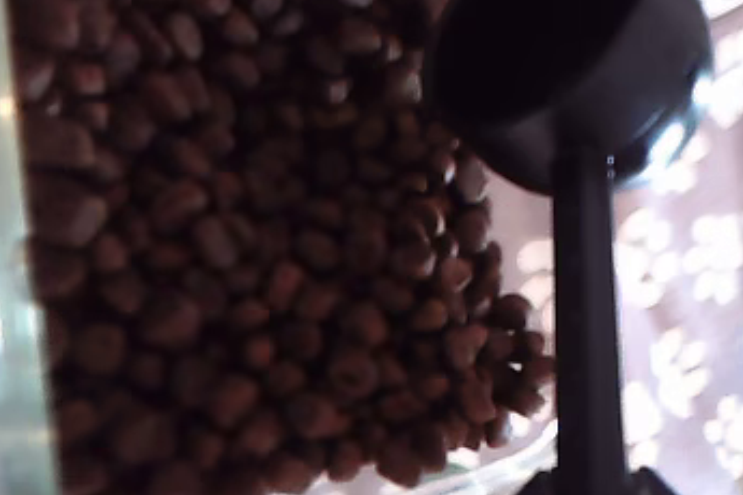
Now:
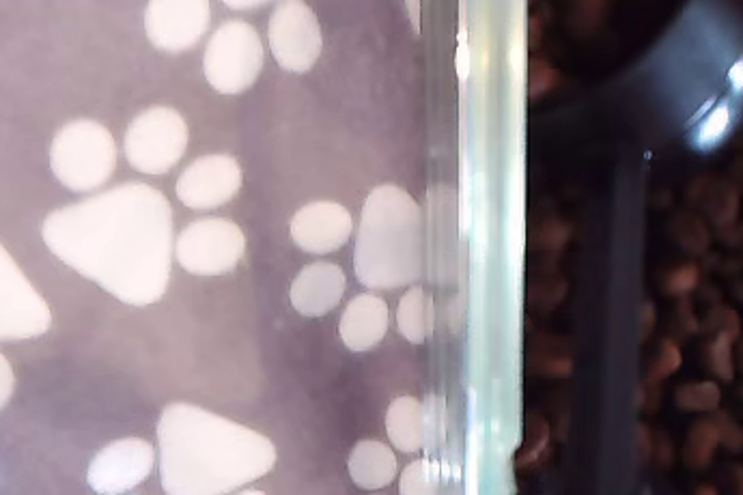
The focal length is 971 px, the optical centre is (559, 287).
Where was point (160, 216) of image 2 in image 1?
out of view
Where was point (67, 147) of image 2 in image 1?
out of view
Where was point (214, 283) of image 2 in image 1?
out of view
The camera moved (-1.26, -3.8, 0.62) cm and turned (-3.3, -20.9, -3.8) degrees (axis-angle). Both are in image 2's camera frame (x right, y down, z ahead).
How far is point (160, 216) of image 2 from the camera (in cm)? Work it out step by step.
In image 1: out of view, so can't triangulate
Estimated depth ≈ 17.0 cm
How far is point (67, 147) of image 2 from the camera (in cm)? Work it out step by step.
In image 1: out of view, so can't triangulate
Estimated depth ≈ 16.3 cm
